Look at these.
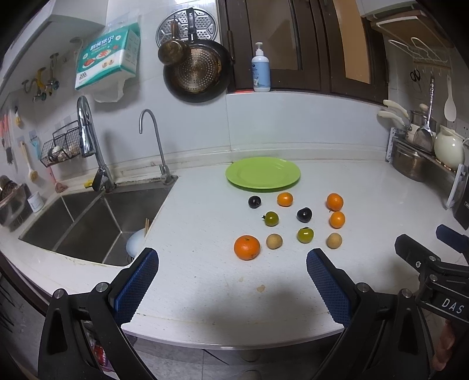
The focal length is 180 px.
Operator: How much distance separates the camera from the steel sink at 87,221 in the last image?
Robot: 19 in or so.
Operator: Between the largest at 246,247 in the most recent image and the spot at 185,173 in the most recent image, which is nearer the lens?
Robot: Closer: the largest at 246,247 in the most recent image
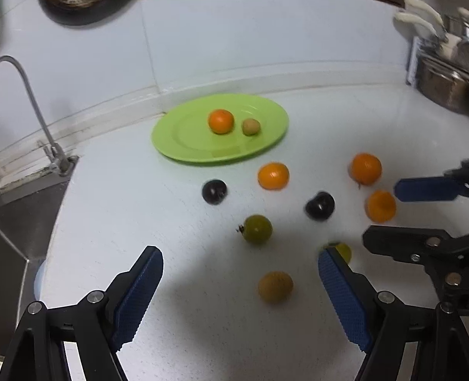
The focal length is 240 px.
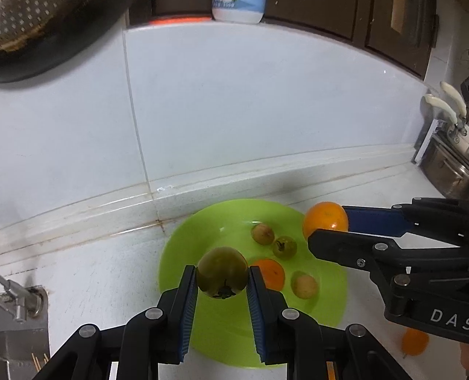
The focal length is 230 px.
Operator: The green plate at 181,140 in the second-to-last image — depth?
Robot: 14 in from the camera.
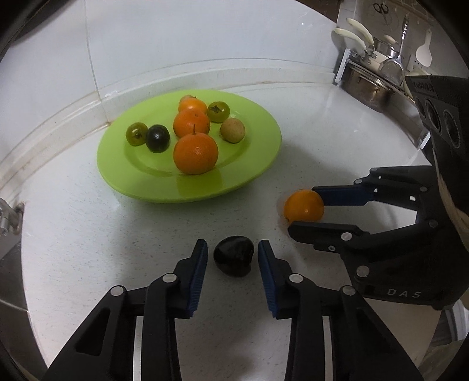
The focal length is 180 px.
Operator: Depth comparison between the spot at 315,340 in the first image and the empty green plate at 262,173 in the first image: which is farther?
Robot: The empty green plate at 262,173 in the first image is further away.
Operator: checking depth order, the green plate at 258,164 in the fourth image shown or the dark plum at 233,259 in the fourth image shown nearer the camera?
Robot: The dark plum.
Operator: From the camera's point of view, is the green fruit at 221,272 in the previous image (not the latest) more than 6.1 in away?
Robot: Nope.
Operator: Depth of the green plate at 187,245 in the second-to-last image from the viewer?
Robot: I'd say 10 in.
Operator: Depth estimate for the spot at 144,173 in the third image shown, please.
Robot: It's 10 in away.
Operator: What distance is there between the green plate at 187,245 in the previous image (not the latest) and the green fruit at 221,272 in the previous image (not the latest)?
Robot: Estimated: 6 in.
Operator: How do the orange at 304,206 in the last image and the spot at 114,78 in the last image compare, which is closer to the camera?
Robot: The orange at 304,206 in the last image, it seems.
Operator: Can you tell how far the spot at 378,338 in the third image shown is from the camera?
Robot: Close to 7 in.
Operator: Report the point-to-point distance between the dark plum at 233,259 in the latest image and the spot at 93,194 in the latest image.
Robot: Somewhere around 6 in.
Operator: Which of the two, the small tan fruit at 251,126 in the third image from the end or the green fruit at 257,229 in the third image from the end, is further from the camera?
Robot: That's the small tan fruit.
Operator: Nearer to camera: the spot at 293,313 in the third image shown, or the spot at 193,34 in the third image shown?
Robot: Should be the spot at 293,313 in the third image shown.
